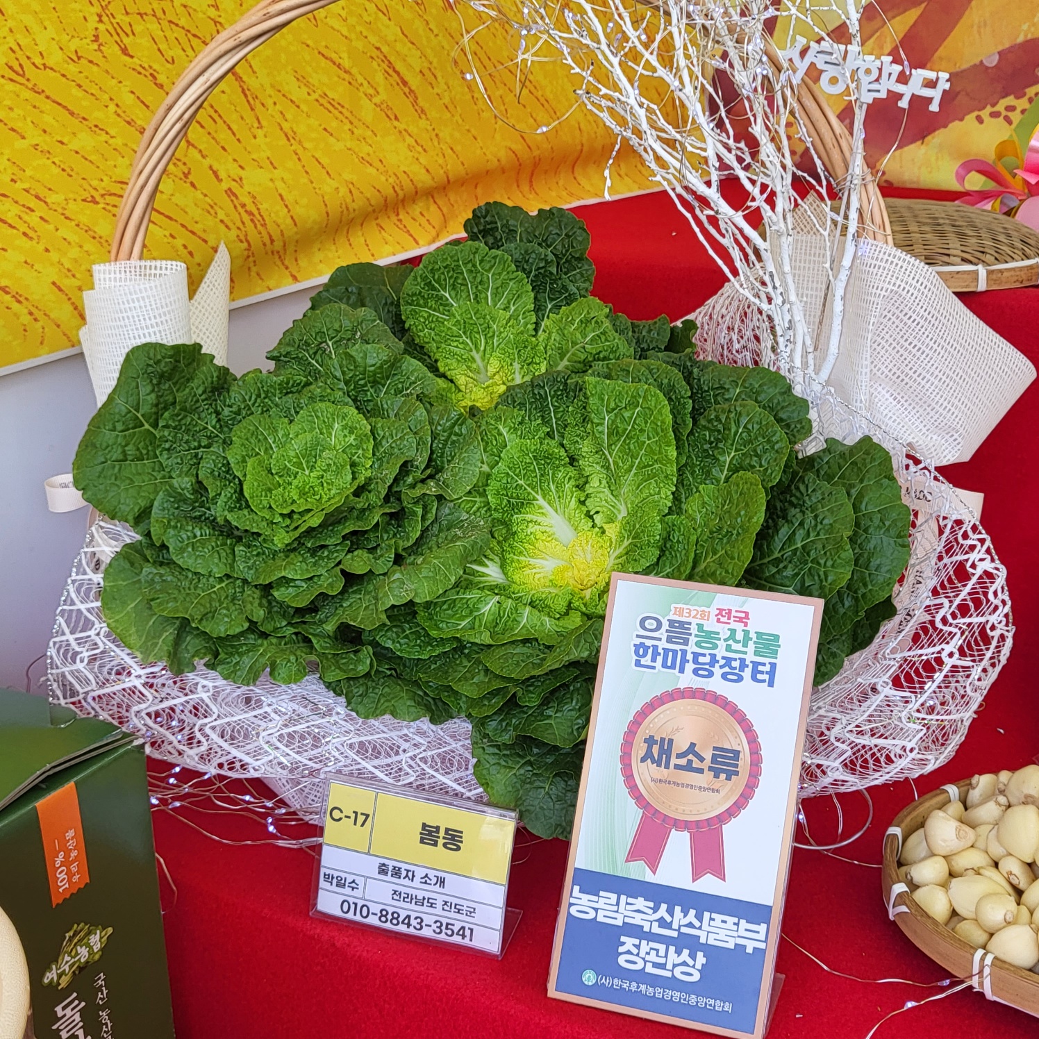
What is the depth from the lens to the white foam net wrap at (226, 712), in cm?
89.5
